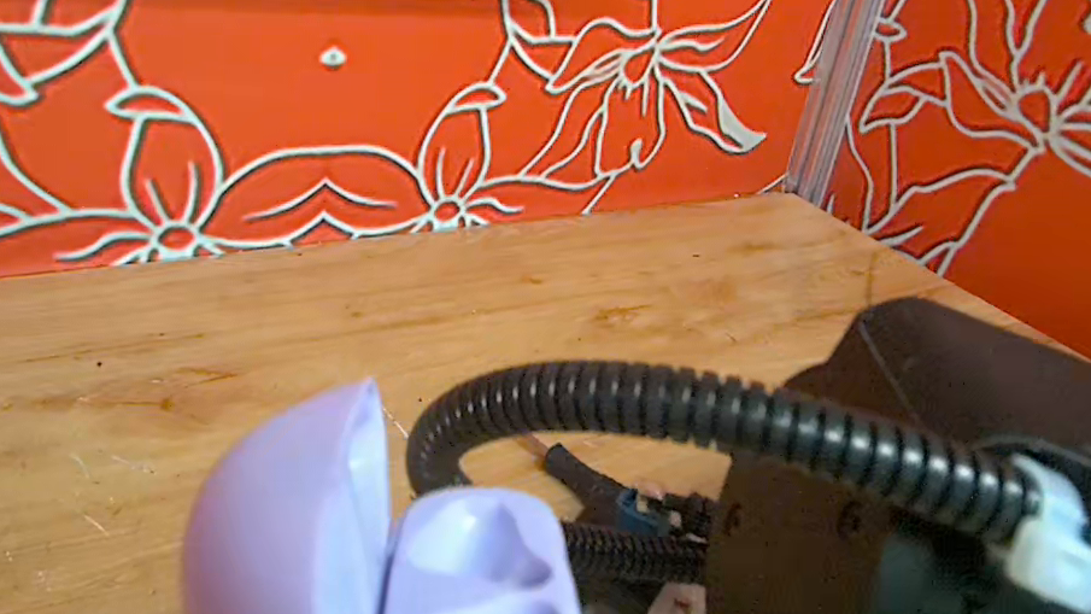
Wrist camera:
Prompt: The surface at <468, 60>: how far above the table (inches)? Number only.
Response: 5.1

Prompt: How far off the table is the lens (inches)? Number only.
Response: 11.7

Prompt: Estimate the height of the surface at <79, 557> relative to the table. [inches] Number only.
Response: 0.0

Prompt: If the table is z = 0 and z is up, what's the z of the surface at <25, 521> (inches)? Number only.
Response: 0.0

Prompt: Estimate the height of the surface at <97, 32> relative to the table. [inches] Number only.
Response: 5.8

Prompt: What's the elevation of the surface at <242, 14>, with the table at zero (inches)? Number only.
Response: 6.4

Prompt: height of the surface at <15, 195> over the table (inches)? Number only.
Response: 1.6

